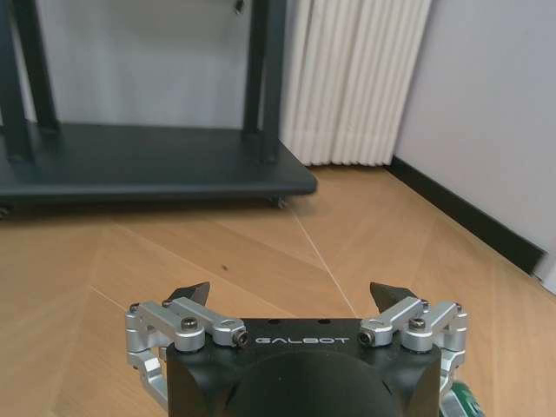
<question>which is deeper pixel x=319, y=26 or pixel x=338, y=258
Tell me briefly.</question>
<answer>The more distant is pixel x=319, y=26.</answer>
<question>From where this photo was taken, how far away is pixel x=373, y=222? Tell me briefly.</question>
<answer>Estimated at 0.817 m.</answer>
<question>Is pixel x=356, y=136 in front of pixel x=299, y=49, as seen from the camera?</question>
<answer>no</answer>
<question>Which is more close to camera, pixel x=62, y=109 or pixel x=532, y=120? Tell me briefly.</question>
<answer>Pixel x=532, y=120 is closer.</answer>
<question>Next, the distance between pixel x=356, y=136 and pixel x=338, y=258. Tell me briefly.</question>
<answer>My estimate is 0.498 m.</answer>
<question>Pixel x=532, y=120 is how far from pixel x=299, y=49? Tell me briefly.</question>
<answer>Looks like 0.556 m.</answer>
